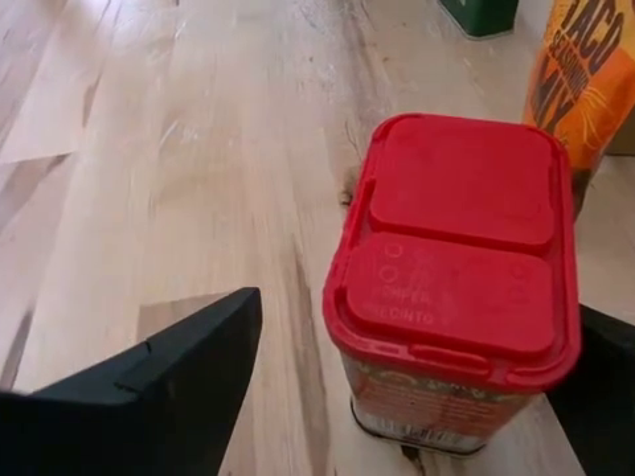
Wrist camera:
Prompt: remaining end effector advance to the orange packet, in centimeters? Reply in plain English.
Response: For the fingertips to be even with the orange packet, the arm must advance 3.6 cm.

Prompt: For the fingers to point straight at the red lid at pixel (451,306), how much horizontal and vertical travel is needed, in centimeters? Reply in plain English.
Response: For the TCP to aim directly at the red lid, the required in-plane correction is 0.7 cm to the right and 1.8 cm up.

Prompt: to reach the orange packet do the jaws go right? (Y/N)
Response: Y

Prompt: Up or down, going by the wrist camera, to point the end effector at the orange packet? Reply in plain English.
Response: Per the wrist feed, pointing the jaws at the orange packet needs a move up.

